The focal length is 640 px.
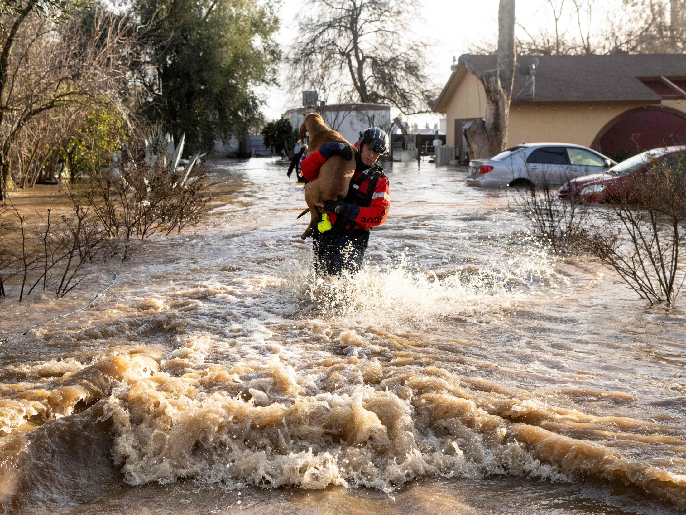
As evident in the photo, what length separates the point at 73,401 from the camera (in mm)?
3672

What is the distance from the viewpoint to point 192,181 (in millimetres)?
11163

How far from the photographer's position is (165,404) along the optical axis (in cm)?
362

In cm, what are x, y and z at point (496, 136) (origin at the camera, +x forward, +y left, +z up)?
(2116, -508, 399)

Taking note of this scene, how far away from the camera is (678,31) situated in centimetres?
4046

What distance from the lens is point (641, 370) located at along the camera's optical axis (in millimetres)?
4326

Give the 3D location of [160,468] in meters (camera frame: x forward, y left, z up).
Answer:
(3.11, 0.89, -1.03)

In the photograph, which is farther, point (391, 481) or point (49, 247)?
point (49, 247)

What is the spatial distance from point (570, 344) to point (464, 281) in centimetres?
225

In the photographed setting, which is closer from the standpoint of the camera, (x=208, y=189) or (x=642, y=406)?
(x=642, y=406)

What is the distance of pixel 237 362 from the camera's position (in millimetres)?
4429

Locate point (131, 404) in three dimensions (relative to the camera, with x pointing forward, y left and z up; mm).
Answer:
(3618, 1201, -834)

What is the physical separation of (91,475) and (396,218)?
9.70 m

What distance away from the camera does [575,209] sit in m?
11.7

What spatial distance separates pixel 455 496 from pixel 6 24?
40.7 ft

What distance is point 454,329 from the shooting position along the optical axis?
17.3ft

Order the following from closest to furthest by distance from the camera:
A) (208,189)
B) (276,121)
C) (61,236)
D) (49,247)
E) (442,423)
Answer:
(442,423) → (49,247) → (61,236) → (208,189) → (276,121)

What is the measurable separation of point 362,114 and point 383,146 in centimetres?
2827

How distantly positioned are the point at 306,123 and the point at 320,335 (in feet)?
6.56

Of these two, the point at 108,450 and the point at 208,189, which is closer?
the point at 108,450

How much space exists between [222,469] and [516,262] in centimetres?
577

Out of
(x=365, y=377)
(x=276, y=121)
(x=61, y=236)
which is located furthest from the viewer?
(x=276, y=121)

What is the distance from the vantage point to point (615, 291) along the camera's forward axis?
21.5ft
